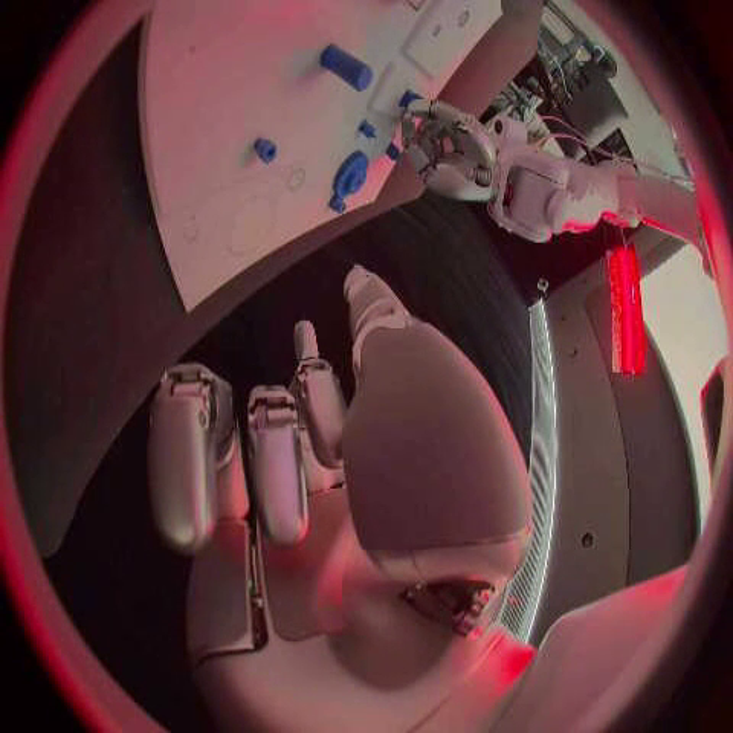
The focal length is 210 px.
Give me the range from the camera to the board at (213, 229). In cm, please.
It's about 13.6 cm away.
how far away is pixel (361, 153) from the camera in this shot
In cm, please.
Close to 21.8 cm.
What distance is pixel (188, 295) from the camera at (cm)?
The camera is 16.0 cm from pixel (188, 295).
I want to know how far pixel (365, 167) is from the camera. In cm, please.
It's about 23.6 cm away.
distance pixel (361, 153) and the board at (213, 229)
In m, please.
Roughly 0.201 m.
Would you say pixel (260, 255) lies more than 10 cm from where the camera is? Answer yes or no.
Yes
